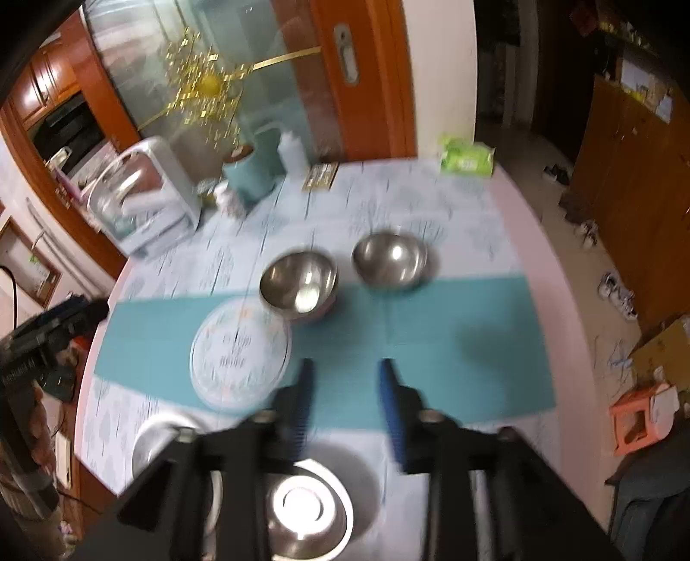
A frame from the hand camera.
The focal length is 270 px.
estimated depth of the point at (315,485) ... 0.277 m
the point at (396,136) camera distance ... 0.565 m
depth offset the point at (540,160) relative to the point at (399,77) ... 1.272 m
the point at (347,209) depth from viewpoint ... 0.532 m
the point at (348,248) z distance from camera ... 0.475 m
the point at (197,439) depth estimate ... 0.066 m
